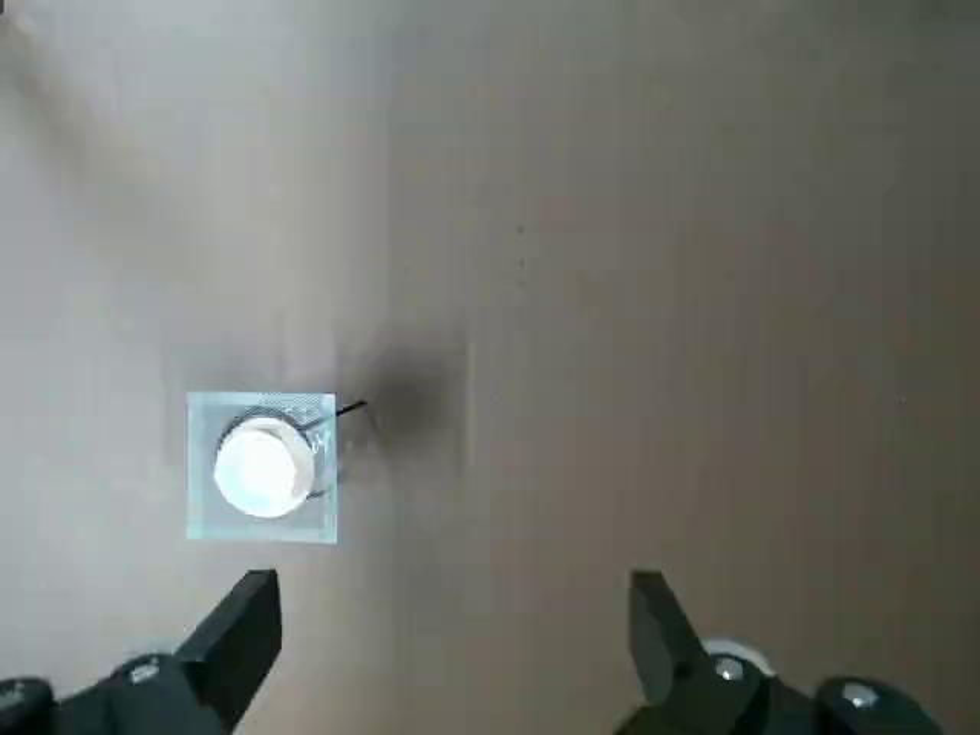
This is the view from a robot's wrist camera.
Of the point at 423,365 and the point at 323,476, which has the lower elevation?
the point at 423,365
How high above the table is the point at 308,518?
0.130 meters
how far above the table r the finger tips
0.465 meters
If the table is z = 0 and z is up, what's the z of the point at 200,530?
0.134 meters
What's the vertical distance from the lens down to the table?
0.619 meters
